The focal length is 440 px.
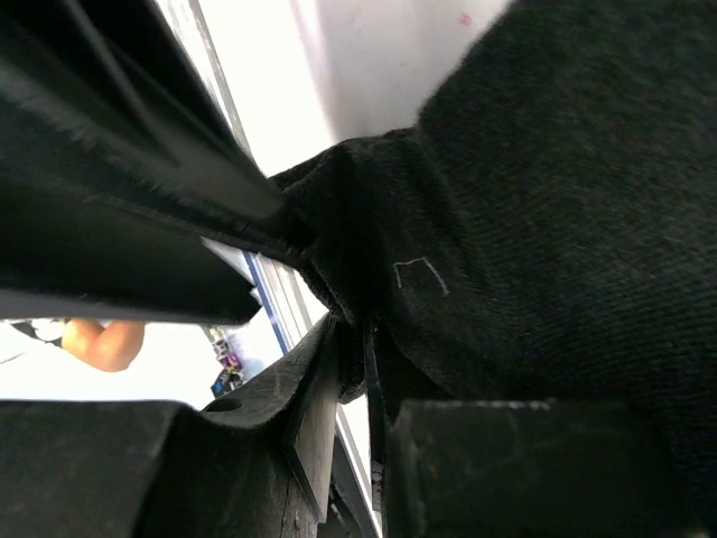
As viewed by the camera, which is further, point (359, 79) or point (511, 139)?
point (359, 79)

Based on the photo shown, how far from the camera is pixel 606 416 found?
3.3 centimetres

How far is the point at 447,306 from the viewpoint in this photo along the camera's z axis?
0.105 meters

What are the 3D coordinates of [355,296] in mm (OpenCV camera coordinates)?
(-4, 9, 133)

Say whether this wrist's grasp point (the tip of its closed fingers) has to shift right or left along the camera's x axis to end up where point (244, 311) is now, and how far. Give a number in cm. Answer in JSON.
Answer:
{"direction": "left", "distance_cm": 2.6}

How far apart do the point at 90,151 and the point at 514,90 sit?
0.067 meters

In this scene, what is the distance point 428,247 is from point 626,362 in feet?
0.160

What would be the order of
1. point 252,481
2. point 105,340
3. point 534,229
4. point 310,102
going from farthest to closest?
point 105,340
point 310,102
point 534,229
point 252,481

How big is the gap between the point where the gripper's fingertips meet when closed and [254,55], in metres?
0.109

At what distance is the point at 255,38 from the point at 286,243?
10.5 centimetres

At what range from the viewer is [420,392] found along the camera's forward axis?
0.270 feet

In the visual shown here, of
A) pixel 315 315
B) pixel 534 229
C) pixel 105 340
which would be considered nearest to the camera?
pixel 534 229

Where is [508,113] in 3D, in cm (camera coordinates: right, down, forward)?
(2.4, -2.6, 7.5)

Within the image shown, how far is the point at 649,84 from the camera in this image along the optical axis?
5.9cm

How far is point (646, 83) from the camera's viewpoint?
5.9 centimetres

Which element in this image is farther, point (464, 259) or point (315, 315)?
point (315, 315)

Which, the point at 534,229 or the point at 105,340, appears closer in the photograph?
the point at 534,229

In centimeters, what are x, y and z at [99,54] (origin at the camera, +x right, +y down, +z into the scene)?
(-4.5, -3.5, 7.3)

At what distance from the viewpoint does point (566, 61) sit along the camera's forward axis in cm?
6.5

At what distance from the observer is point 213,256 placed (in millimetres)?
117

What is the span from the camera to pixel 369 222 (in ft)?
0.393

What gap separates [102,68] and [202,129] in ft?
0.076

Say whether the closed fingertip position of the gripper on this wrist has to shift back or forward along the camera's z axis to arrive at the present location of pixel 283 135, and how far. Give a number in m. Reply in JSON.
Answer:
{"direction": "forward", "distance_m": 0.029}

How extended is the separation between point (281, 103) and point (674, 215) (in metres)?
0.141

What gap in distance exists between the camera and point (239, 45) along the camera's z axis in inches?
7.03

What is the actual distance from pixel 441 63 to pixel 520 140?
0.028 m

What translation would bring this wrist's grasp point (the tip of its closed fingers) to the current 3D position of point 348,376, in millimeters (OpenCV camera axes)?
(-1, 19, 1)
